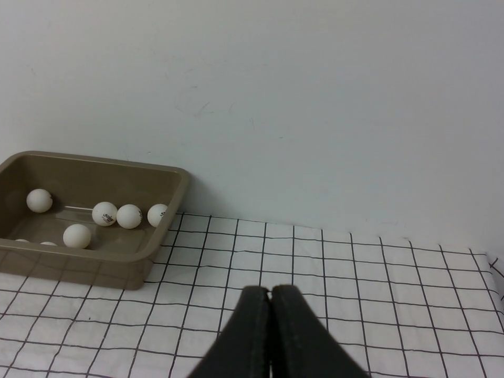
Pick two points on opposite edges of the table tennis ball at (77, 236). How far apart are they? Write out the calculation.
True size ≈ 3.9 cm
Edge pixels: (63, 236), (90, 236)
Size in the image = 90 - 63 = 27 px
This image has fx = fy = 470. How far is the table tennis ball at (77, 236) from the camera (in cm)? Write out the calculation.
Depth = focal length · true size / size in the image = 470 · 3.9 / 27 = 67.9 cm
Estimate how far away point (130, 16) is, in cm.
64.1
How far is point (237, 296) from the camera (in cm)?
67.4
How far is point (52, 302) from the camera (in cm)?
65.5
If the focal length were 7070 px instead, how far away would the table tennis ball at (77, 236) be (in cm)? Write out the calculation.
Depth = focal length · true size / size in the image = 7070 · 3.9 / 27 = 1021.2 cm
